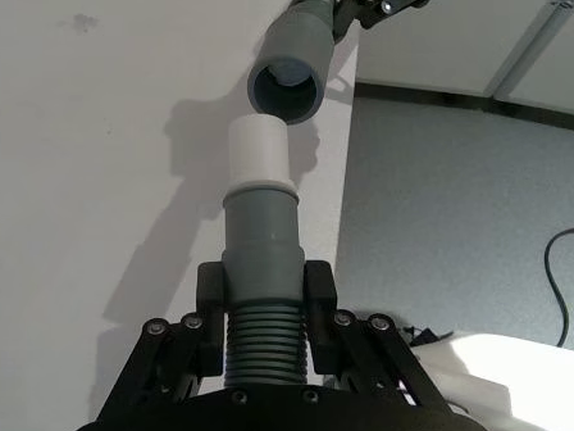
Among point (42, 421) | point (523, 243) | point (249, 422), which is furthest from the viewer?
point (523, 243)

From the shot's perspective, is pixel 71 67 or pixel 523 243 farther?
pixel 523 243

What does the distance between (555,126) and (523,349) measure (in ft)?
3.154

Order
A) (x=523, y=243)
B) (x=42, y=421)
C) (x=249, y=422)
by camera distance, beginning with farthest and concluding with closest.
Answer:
(x=523, y=243) → (x=42, y=421) → (x=249, y=422)

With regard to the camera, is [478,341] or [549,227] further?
[549,227]

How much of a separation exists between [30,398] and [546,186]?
1.458 m

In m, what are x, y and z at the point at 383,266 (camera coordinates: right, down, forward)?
(0.217, 0.115, 1.161)

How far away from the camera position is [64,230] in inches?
11.00

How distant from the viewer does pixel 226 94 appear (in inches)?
14.51

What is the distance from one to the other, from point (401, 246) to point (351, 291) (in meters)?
0.180

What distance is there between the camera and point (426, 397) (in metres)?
0.129

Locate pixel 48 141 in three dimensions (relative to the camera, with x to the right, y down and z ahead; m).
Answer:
(-0.151, -0.047, 0.307)

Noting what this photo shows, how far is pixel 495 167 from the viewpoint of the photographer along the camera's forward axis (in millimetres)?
1412

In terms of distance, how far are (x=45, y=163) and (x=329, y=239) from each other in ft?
0.591

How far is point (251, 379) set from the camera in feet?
0.494

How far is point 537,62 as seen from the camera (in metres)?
1.345

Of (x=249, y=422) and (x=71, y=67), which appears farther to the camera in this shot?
(x=71, y=67)

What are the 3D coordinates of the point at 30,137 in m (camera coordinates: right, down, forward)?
(-0.162, -0.049, 0.305)

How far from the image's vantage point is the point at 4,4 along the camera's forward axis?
35.8cm

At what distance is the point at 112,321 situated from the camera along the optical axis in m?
0.261

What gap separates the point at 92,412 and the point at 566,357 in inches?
33.15

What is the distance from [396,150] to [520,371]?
68.2 cm

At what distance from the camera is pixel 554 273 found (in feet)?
4.149
